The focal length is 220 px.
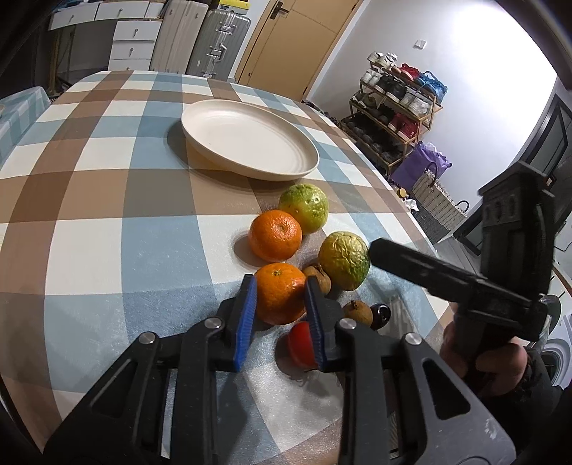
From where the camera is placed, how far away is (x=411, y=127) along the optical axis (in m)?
1.256

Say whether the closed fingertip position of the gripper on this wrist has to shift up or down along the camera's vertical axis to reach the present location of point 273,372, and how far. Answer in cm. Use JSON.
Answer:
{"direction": "down", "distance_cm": 6.4}

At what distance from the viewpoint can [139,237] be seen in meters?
0.142

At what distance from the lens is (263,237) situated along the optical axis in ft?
0.528

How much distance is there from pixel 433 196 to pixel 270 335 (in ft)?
3.658

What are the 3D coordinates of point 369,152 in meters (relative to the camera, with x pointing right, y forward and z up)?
(0.699, 1.571, 0.559)

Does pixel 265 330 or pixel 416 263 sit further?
pixel 265 330

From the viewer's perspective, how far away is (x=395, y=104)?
50.75 inches

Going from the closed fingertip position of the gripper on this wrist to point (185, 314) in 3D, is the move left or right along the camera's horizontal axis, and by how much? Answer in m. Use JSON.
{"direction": "left", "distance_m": 0.061}

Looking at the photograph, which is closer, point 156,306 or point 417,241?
point 156,306

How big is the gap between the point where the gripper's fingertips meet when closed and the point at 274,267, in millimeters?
9

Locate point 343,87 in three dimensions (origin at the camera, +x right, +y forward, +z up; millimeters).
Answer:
(674, 1967, 1470)

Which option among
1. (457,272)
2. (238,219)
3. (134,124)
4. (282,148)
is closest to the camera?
(457,272)

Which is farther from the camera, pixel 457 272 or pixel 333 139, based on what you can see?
pixel 333 139

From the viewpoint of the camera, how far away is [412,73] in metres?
1.124

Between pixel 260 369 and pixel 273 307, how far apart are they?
4.6 cm

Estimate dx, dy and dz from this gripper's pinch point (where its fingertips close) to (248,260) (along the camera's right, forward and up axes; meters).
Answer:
(-0.026, 0.043, 0.005)

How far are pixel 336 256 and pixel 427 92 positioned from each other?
1.604 m

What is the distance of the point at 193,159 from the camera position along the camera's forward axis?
0.225m

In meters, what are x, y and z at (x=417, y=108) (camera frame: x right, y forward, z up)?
(0.938, 1.143, 0.795)

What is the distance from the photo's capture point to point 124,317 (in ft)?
0.335

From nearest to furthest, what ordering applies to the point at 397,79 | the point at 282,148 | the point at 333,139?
the point at 282,148, the point at 333,139, the point at 397,79

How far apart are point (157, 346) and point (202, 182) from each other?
6.78 inches

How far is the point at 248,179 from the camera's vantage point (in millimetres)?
243

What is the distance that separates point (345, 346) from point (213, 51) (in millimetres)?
1796

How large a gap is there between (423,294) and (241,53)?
2.349 m

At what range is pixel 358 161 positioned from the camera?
1.484 ft
